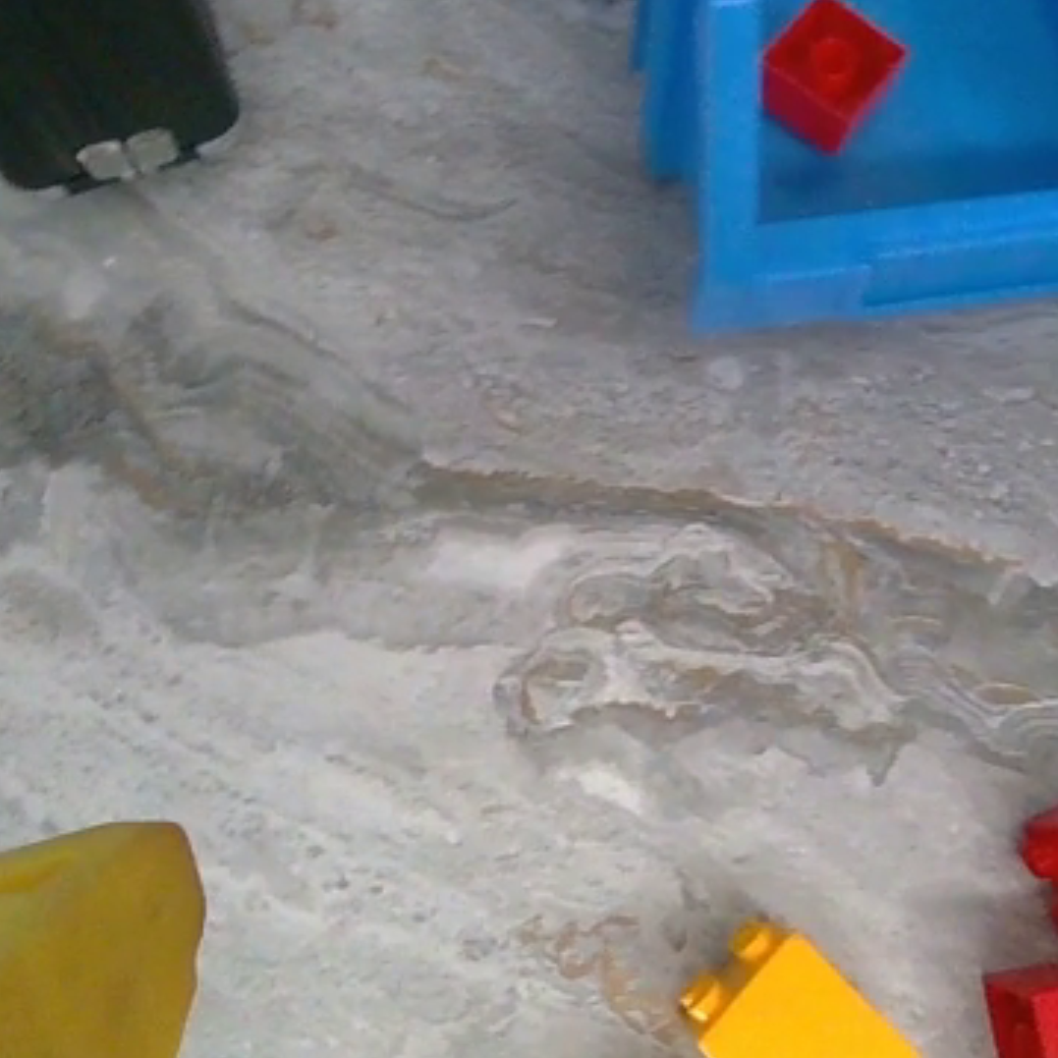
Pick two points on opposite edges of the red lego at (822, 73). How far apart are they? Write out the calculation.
Actual span ≈ 3.9 cm
Endpoints: (782, 128), (865, 17)
Span in the image = √((865 − 782)² + (128 − 17)²) = 139 px
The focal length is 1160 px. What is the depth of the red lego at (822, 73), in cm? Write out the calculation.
Depth = focal length × actual span ÷ span in the image = 1160 × 3.9 ÷ 139 = 32.5 cm
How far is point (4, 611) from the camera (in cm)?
28.8
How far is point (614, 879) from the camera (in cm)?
28.2
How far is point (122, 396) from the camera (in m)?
0.307
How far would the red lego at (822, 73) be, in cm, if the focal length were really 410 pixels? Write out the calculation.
Depth = focal length × actual span ÷ span in the image = 410 × 3.9 ÷ 139 = 11.5 cm
